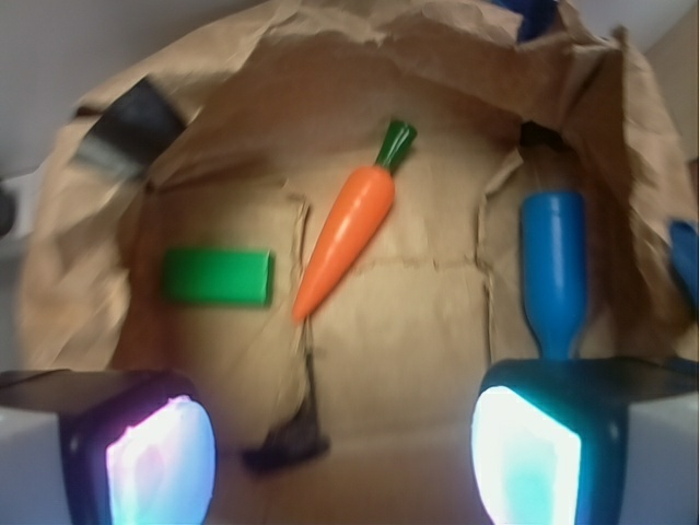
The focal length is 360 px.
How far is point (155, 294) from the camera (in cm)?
21.1
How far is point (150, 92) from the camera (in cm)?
12.0
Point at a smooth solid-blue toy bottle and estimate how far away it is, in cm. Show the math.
Position in the image: (552, 268)
Edge pixels: (521, 275), (586, 275)
Size in the image = 586 - 521 = 65 px
Real size ≈ 3.4 cm
Depth = focal length * real size / size in the image = 360 * 3.4 / 65 = 18.8 cm
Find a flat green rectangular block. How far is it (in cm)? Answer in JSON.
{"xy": [218, 277], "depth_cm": 20.8}
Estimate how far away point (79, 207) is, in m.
0.118
